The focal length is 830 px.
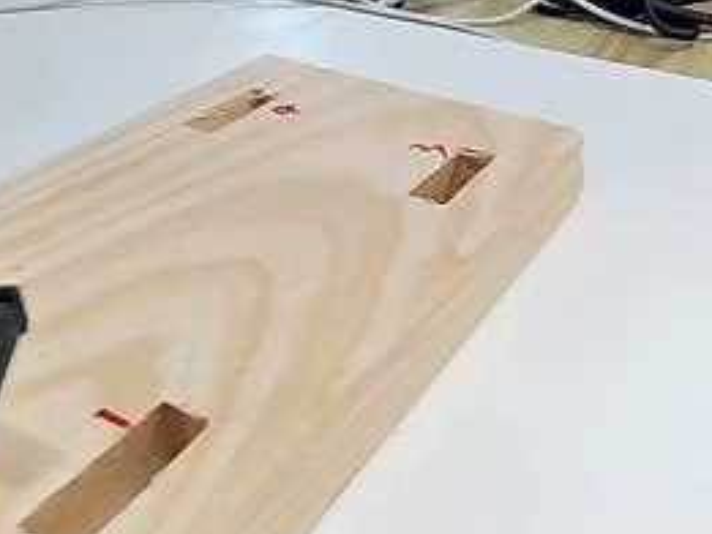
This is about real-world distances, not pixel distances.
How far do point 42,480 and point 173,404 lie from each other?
2.8 centimetres

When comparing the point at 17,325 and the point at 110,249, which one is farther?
the point at 110,249

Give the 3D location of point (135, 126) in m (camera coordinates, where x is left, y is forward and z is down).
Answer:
(0.074, 0.283, -0.047)

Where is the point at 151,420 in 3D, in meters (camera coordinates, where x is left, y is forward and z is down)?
(0.042, 0.175, 0.032)

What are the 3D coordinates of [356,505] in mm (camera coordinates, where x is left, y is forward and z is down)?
(0, 184, 53)

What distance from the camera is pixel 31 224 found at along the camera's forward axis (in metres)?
0.232

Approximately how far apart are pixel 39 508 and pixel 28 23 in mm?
336

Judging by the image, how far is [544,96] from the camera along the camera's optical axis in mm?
349

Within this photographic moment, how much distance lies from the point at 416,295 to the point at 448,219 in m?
0.037

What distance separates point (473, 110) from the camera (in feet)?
0.941

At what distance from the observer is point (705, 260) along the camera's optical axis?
252 millimetres

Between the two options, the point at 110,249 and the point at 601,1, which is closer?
the point at 110,249

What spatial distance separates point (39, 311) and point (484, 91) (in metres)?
0.221

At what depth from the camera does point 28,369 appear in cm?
18.5

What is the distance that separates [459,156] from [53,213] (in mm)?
123

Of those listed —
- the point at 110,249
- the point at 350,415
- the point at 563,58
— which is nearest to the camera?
the point at 350,415

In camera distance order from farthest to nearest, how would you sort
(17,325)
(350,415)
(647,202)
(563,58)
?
(563,58) → (647,202) → (350,415) → (17,325)

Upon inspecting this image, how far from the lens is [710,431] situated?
196 millimetres

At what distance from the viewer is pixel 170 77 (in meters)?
0.371

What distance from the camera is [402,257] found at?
0.714 ft

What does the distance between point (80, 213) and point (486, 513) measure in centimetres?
13.8

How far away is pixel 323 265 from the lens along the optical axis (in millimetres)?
215

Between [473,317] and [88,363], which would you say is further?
[473,317]
